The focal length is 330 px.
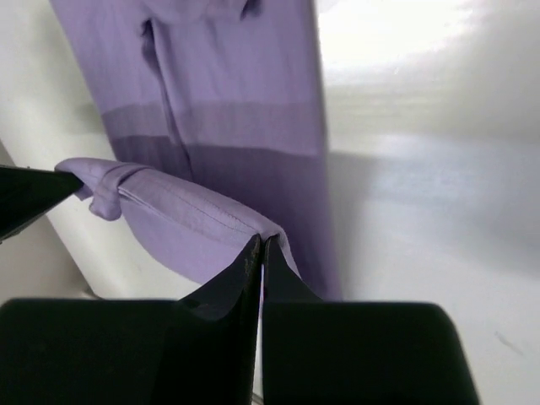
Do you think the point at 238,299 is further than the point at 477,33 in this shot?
No

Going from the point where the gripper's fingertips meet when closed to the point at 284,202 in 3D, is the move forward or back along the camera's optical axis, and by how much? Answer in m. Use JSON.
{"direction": "forward", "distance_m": 0.074}

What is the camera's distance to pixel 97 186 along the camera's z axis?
0.237 m

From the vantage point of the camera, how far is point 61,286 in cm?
72.7

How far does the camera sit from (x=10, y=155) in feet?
1.875

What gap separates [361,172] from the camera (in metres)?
0.181

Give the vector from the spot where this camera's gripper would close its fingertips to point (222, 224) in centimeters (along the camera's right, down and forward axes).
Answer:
(-2.2, -0.7, 1.7)

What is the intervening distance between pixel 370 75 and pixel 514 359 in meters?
0.174

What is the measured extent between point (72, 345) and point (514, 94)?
15.4 cm

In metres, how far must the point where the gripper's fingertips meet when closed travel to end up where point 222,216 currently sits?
0.028

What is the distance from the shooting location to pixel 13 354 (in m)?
0.031

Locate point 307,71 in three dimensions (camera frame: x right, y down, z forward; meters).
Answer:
(0.015, -0.066, 0.170)

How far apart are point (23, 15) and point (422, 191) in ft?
1.258

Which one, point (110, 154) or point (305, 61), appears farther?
point (110, 154)

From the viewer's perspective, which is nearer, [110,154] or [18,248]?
[110,154]

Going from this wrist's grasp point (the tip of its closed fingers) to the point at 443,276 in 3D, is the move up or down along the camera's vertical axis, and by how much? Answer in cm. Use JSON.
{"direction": "down", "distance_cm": 2.3}

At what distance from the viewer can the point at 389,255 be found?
0.649 feet

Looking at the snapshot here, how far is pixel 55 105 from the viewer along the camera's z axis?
36.4 cm

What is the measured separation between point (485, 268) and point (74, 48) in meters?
0.344

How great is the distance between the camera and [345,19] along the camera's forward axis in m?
0.147

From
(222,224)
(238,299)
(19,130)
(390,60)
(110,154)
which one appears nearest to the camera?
(238,299)

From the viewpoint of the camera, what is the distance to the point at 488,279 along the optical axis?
0.551 feet

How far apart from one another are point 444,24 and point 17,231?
0.327 metres

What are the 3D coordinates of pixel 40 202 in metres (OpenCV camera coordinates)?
(-0.197, 0.002, 0.272)

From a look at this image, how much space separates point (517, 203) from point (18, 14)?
429 mm

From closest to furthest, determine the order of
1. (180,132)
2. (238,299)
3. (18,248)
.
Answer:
1. (238,299)
2. (180,132)
3. (18,248)

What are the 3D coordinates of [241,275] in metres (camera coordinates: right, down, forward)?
(-0.011, 0.022, 0.097)
